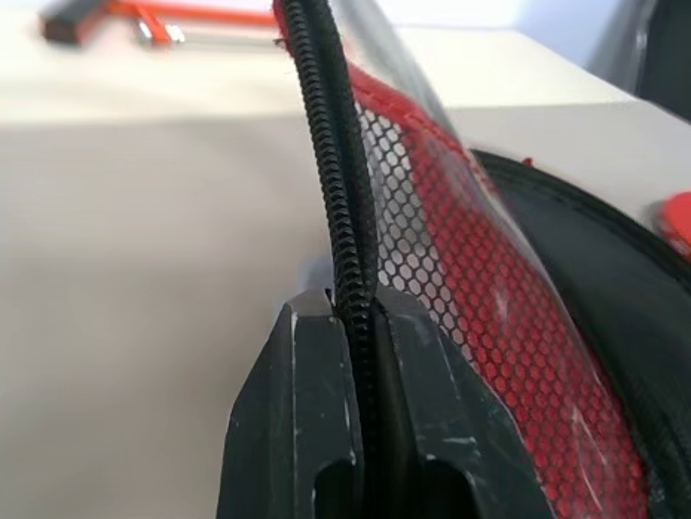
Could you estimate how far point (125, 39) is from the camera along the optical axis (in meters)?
0.48

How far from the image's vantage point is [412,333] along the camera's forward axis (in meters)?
0.08

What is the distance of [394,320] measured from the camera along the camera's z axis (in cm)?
7.7

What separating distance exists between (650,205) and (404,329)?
1.534ft

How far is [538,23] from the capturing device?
849 mm

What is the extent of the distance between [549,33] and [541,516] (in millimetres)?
924

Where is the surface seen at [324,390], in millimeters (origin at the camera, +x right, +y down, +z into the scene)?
(-2, 15, 66)

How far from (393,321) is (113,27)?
0.51m

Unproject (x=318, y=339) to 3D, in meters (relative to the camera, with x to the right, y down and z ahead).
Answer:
(-0.003, 0.010, 0.074)

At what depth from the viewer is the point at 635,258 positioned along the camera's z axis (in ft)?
0.85

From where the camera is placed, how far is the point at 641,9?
93.9cm

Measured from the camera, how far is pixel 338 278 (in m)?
0.08

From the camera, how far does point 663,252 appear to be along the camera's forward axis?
0.26 m

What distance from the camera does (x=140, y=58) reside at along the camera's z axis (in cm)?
46.2

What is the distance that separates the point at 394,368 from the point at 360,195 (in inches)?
1.07

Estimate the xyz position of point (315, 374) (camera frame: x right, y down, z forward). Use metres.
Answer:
(-0.004, 0.013, 0.068)
